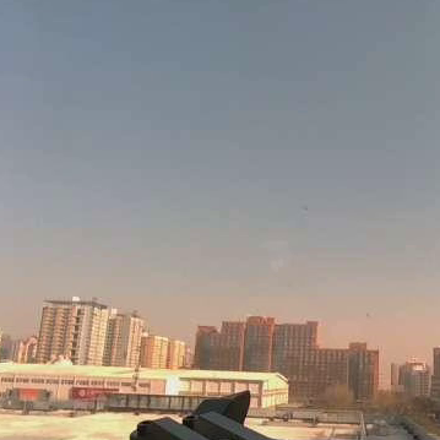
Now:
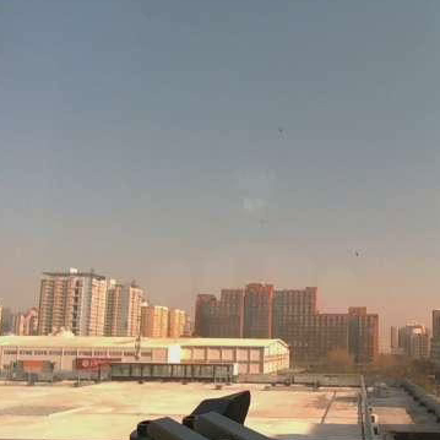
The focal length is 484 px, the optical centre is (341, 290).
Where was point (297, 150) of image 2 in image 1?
[303, 186]
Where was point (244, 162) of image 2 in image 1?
[250, 196]
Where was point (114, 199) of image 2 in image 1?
[119, 228]
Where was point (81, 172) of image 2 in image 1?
[87, 201]
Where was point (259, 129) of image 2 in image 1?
[266, 165]
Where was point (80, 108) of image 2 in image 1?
[89, 138]
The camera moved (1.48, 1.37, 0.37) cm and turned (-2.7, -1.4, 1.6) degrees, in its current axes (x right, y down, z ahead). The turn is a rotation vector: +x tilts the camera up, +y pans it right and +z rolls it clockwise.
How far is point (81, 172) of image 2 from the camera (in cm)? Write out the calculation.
Match in image 1: (87, 201)
Lens distortion: small
With the camera's turn undone = (87, 201) rotated by (2.7, 1.4, -1.6) degrees = (97, 185)
Disparity in x = 97 - 81 = 16 px
Pixels from centre = 97 - 341 = -244 px
Depth = (focal length · move right - pixels from centre · move ahead) / disparity = (484 · 1.48 - (-244) · 0.37) / 16 = (716.32 - (-90.28)) / 16 = 806.6 / 16 = 50.4 cm
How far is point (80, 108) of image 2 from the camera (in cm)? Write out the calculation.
Match in image 1: (89, 138)
Lens distortion: small
With the camera's turn undone = (89, 138) rotated by (2.7, 1.4, -1.6) degrees = (96, 122)
Disparity in x = 96 - 80 = 16 px
Pixels from centre = 96 - 341 = -245 px
Depth = (focal length · move right - pixels from centre · move ahead) / disparity = (484 · 1.48 - (-245) · 0.37) / 16 = (716.32 - (-90.65)) / 16 = 806.97 / 16 = 50.4 cm
